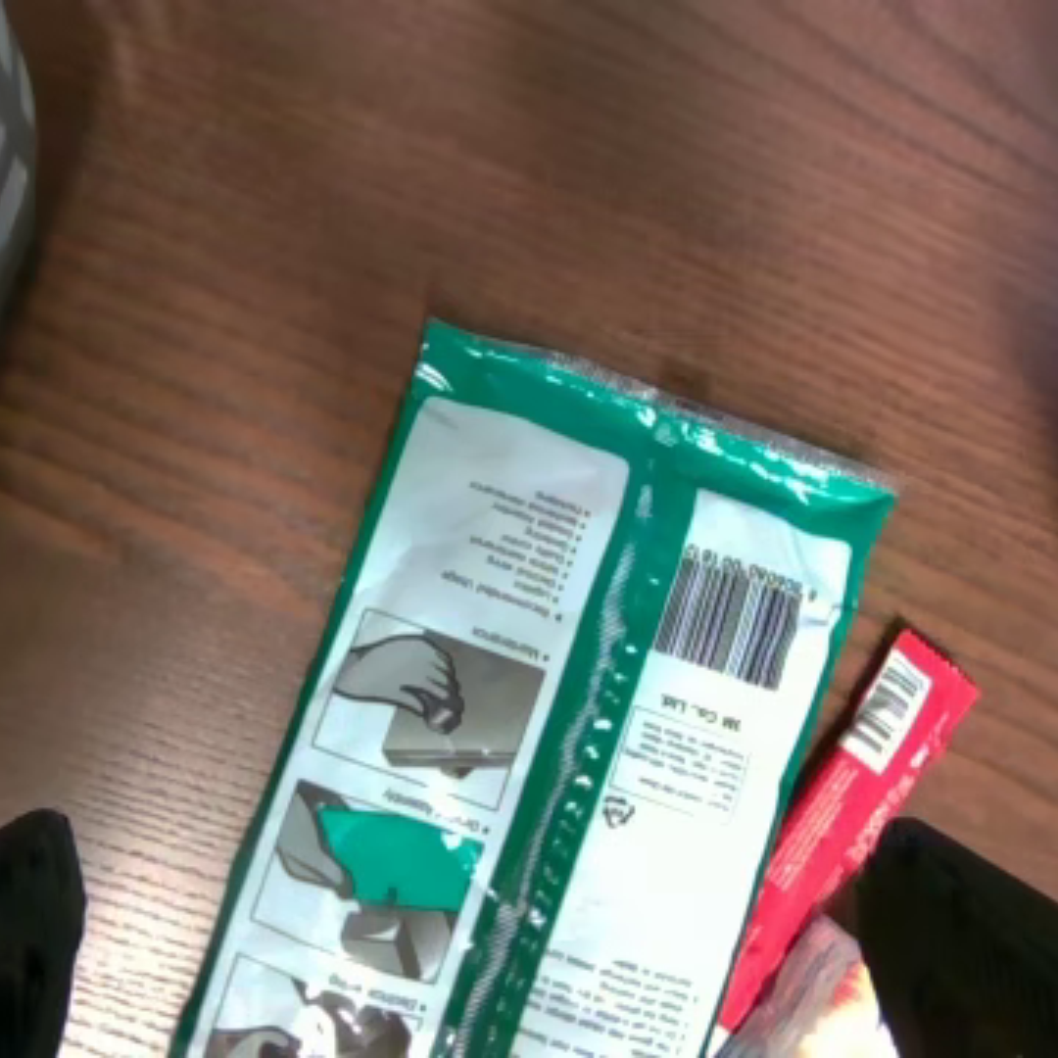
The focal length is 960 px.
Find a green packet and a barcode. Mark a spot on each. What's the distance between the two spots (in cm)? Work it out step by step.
Green packet: at (495, 877), depth ≈ 24.8 cm
Barcode: at (730, 621), depth ≈ 25.9 cm
Difference across the image ≈ 9.2 cm
Depth difference = 25.9 − 24.8 = 1.1 cm
Straight-line distance = √(difference across the image² + depth difference²) = √(9.2² + 1.1²) = 9.3 cm
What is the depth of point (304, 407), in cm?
26.5
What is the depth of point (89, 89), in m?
0.260
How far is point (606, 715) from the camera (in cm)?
25.3
